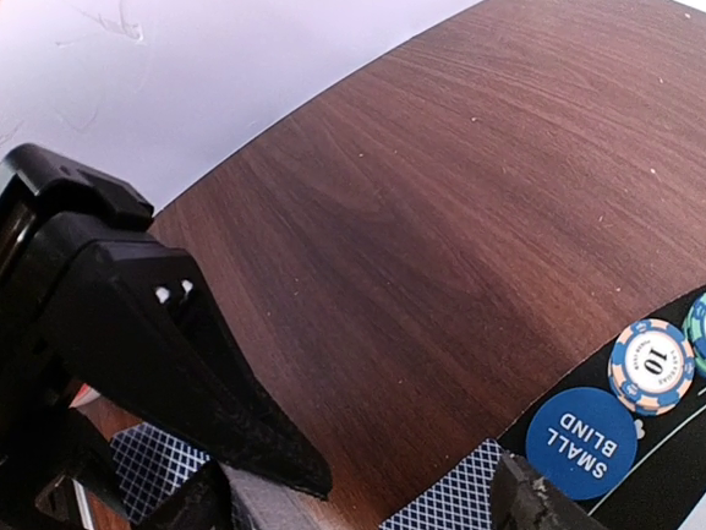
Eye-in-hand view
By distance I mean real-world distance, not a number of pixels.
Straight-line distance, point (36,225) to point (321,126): 0.288 metres.
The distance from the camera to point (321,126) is 0.329 metres.
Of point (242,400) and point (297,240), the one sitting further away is point (297,240).
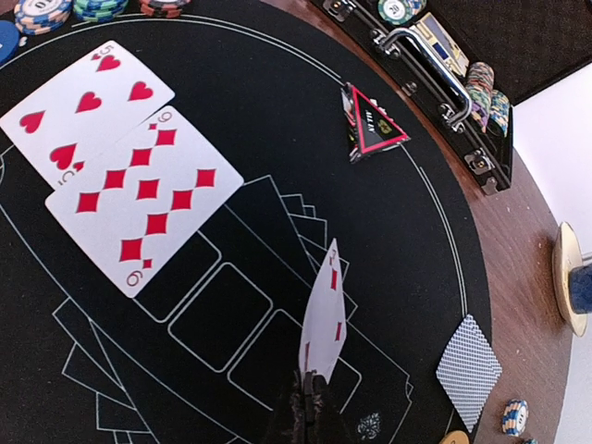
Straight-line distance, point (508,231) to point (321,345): 0.316 metres.
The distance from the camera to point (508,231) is 0.316 metres.
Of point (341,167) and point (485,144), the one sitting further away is point (485,144).
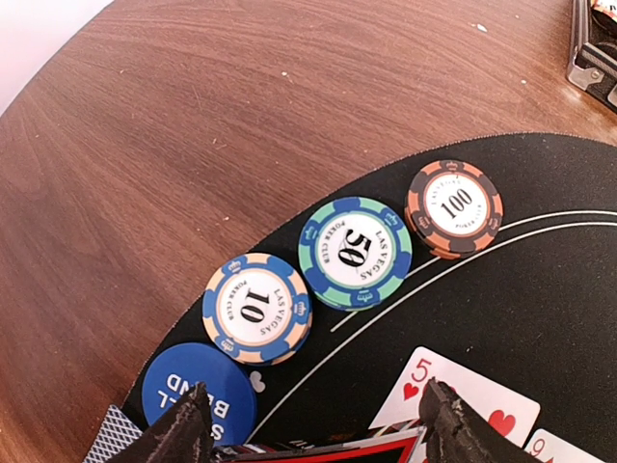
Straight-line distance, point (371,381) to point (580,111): 0.195 metres.
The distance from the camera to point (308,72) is 0.168 metres.
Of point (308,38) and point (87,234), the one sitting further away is point (308,38).
